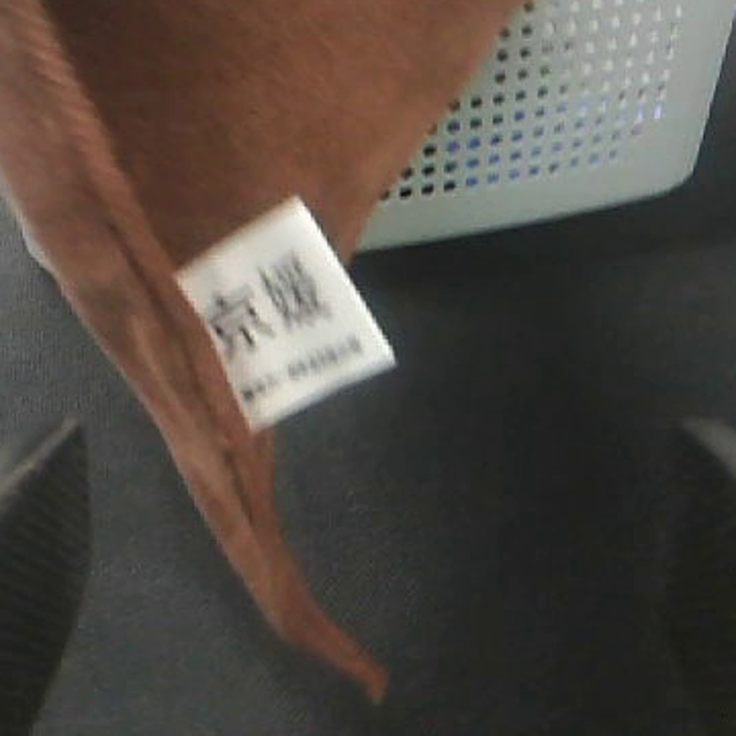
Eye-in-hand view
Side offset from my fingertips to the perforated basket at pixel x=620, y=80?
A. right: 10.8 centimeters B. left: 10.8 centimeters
A.
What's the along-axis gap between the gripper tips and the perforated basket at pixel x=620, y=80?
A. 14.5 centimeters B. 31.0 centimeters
B.
